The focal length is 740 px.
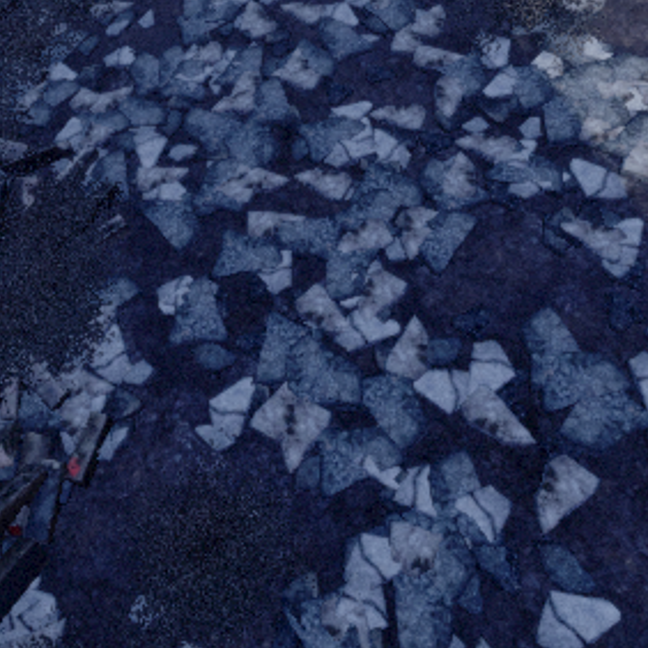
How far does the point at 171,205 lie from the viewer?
656 cm

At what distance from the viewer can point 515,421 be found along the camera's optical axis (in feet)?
18.2

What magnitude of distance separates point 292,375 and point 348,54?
137 inches

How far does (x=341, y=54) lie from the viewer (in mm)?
7233

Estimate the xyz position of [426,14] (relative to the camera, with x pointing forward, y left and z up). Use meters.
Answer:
(7.37, -1.06, 3.23)

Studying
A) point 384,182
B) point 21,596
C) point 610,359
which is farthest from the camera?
point 384,182

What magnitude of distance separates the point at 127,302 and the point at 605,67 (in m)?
4.88

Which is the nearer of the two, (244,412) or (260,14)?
(244,412)

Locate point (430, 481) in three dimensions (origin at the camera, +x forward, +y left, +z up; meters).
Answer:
(5.42, -0.69, -1.01)

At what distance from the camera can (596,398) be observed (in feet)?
18.4

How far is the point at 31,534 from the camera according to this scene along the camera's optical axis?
17.7 feet

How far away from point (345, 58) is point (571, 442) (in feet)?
13.6

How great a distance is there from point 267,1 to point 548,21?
294 cm

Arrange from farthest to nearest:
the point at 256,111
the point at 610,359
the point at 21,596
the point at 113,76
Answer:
the point at 113,76
the point at 256,111
the point at 610,359
the point at 21,596

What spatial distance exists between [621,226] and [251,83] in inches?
142

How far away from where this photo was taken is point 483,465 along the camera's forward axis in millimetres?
5531

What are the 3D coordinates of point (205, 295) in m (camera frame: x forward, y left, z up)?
(6.12, 1.01, 0.27)

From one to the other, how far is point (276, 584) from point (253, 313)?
2.03 metres

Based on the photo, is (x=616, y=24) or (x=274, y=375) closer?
(x=274, y=375)

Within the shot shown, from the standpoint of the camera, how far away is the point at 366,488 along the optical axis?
5.50 m

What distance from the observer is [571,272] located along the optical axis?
6.12 m

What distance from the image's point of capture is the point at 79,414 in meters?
5.74

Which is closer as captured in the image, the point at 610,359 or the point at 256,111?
the point at 610,359
